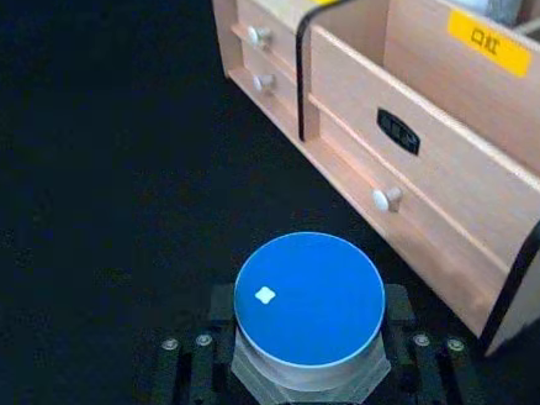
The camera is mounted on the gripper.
Input: need width of the blue lid
Answer in centimeters.
Output: approximately 4.6 cm
